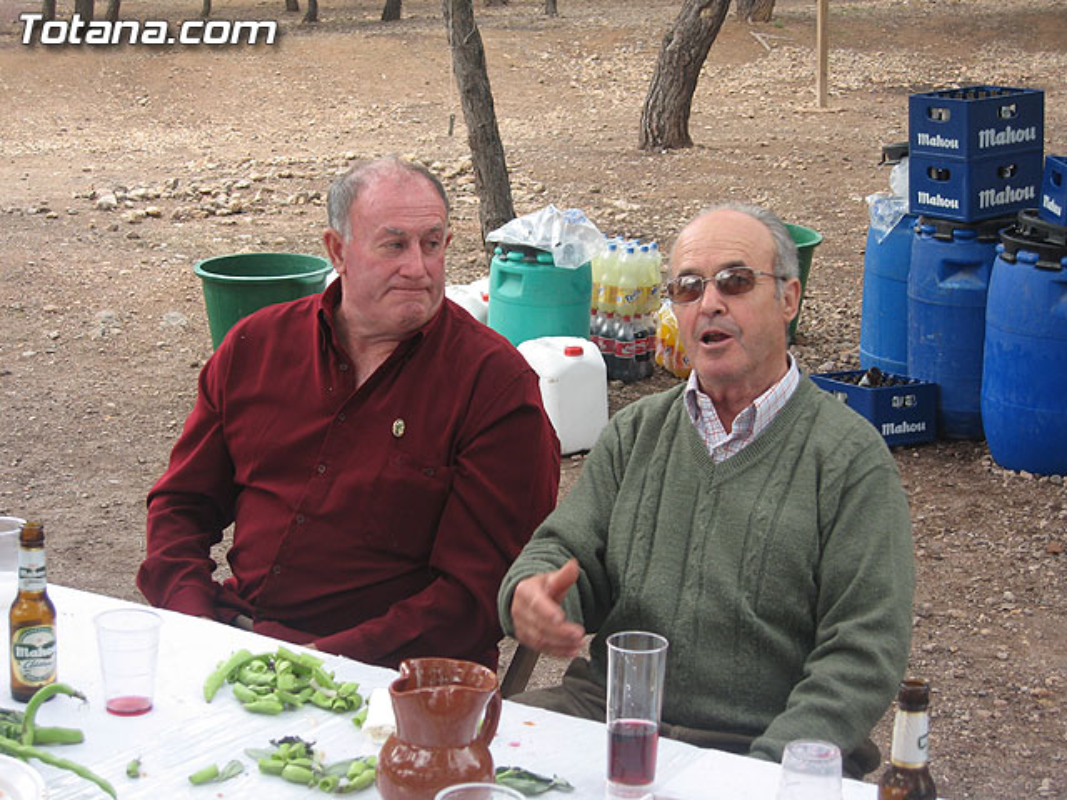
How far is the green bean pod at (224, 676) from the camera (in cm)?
253.3
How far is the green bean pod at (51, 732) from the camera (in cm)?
230.3
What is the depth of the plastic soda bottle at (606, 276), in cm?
755.9
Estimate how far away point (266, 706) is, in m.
2.424
